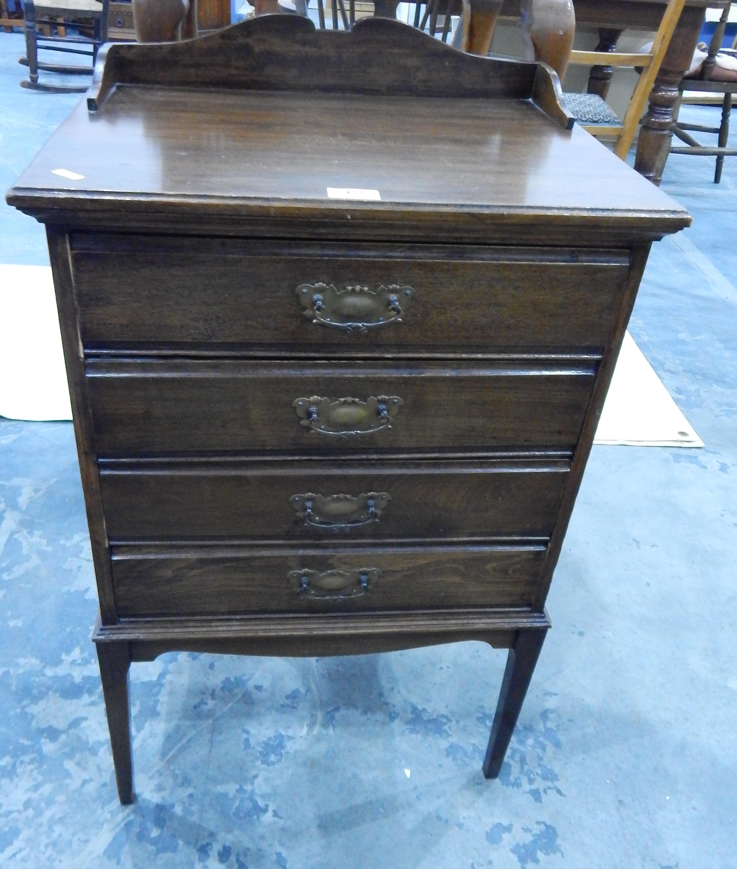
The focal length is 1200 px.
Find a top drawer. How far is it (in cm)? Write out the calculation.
Location: (341, 295)
Edge pixels: (76, 291), (619, 300)
Apparent span = sqrt((619 - 76)**2 + (300 - 291)**2) = 543 px
True span ~ 49.3 cm
Distance from the camera = focal length * true span / apparent span = 1200 * 49.3 / 543 = 109.0 cm
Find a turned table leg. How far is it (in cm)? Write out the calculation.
Location: (667, 96)
Edge pixels: (645, 176), (692, 6)
Apparent span = sqrt((692 - 645)**2 + (176 - 6)**2) = 176 px
True span ~ 41.8 cm
Distance from the camera = focal length * true span / apparent span = 1200 * 41.8 / 176 = 285.0 cm
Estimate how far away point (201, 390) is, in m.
1.124
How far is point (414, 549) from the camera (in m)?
1.268
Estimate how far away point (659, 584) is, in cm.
182.4
